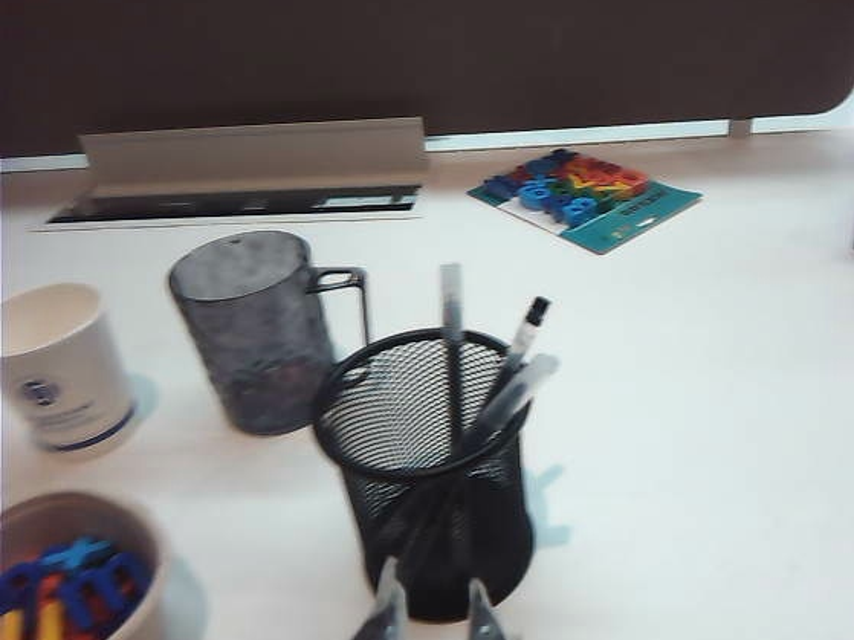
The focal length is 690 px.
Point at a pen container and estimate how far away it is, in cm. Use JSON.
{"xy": [436, 507], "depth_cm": 26.7}
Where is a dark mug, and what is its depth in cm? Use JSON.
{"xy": [236, 326], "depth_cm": 36.6}
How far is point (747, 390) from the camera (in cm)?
41.0
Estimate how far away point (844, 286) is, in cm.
48.6
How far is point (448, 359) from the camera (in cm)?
30.5
